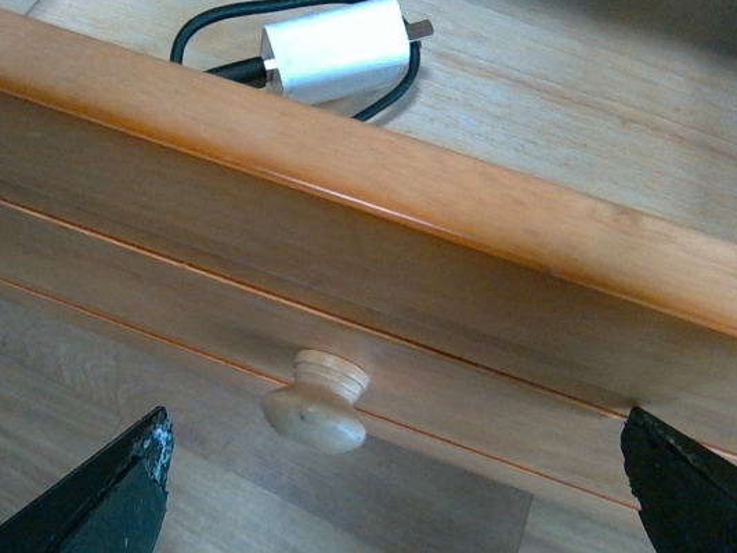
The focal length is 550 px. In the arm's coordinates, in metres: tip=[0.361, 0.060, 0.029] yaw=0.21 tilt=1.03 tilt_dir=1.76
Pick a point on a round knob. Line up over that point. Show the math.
Round knob: pixel (315, 402)
Spot straight below the gripper: (381, 431)
Offset right in the picture ≈ -0.013 m
Offset up in the picture ≈ 0.004 m
Picture right, in the arm's axes = (cos(yaw), sin(yaw)) = (cos(0.21), sin(0.21)) = (0.978, 0.208)
Picture up, in the arm's axes = (-sin(yaw), cos(yaw)) = (-0.208, 0.978)
Move = offset right × picture right + offset up × picture up = -0.013 × (0.978, 0.208) + 0.004 × (-0.208, 0.978) = (-0.014, 0.001) m
New position = tip + move = (0.361, 0.060) + (-0.014, 0.001) = (0.347, 0.061) m
Distance to move = √((-0.014)² + 0.001²) = 0.014 m
Lined up before the move (within 0.02 m)? 0.014 < 0.02, so yes
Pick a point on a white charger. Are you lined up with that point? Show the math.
White charger: pixel (332, 50)
Spot straight below the gripper: (381, 431)
Offset right in the picture ≈ -0.013 m
Offset up in the picture ≈ 0.123 m
Picture right, in the arm's axes = (cos(yaw), sin(yaw)) = (cos(0.21), sin(0.21)) = (0.978, 0.208)
Picture up, in the arm's axes = (-sin(yaw), cos(yaw)) = (-0.208, 0.978)
Move = offset right × picture right + offset up × picture up = -0.013 × (0.978, 0.208) + 0.123 × (-0.208, 0.978) = (-0.038, 0.118) m
New position = tip + move = (0.361, 0.060) + (-0.038, 0.118) = (0.323, 0.178) m
Distance to move = √((-0.038)² + 0.118²) = 0.124 m
Lined up (within 0.02 m)? 0.124 ≥ 0.02, so no
